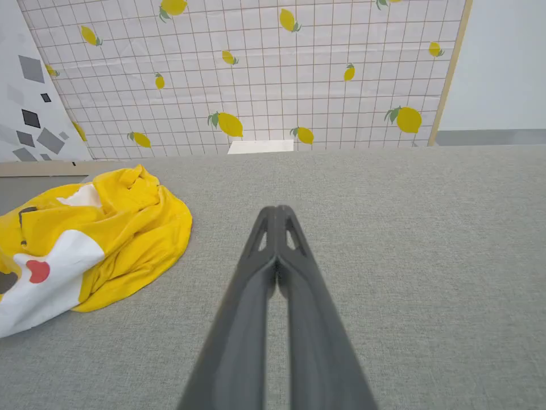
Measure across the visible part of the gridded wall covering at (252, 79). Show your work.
Physical size ≈ 122.4 cm
Edges: (53, 79), (445, 79)
Size in the image = 445 − 53 = 392 px
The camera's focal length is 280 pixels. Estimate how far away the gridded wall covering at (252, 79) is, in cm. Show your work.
Distance from the camera = focal length × physical size ÷ size in the image = 280 × 122.4 ÷ 392 = 87.4 cm
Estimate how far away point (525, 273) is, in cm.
23.0
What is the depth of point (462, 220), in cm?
28.5
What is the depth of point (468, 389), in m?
0.173
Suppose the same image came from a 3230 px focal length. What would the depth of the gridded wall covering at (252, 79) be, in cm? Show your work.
Distance from the camera = focal length × physical size ÷ size in the image = 3230 × 122.4 ÷ 392 = 1008.6 cm
